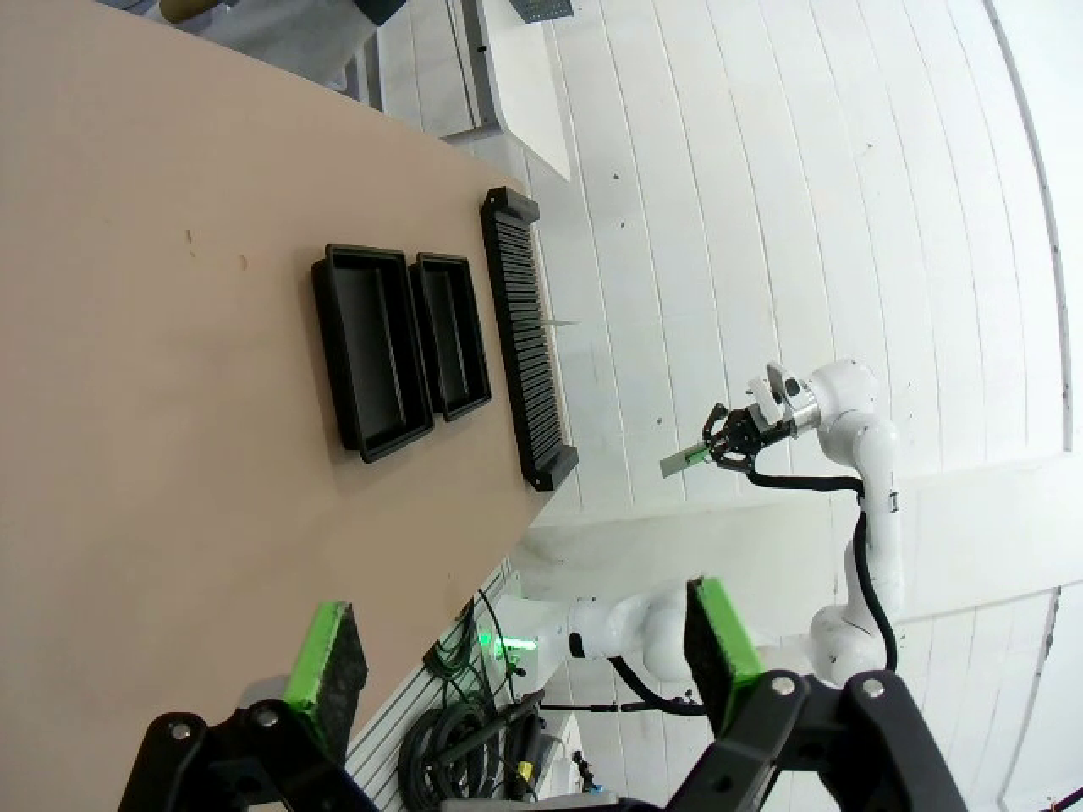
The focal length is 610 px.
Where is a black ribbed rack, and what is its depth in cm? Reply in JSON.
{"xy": [547, 460], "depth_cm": 100.6}
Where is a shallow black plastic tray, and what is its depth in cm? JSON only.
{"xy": [362, 286], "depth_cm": 57.4}
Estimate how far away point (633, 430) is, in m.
2.141
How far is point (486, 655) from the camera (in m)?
1.037
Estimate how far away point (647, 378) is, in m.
2.099
